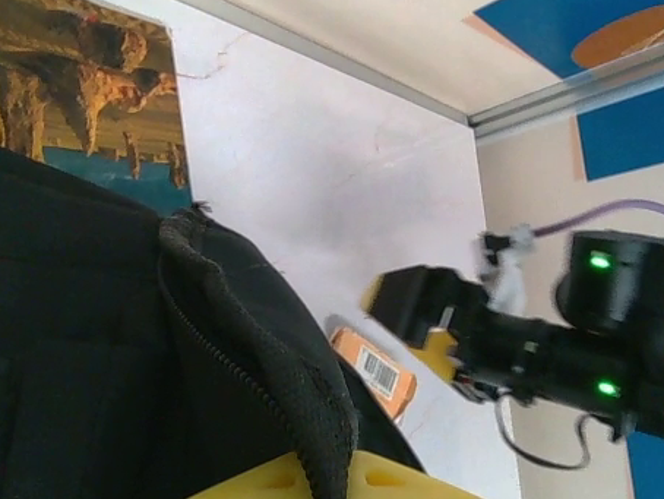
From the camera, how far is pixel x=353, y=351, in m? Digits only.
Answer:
0.531
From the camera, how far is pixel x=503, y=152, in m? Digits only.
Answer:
0.880
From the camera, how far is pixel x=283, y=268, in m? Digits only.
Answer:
0.513
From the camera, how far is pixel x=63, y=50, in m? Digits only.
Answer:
0.382
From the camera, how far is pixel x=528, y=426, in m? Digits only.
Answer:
0.823
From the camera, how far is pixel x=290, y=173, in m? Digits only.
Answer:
0.542
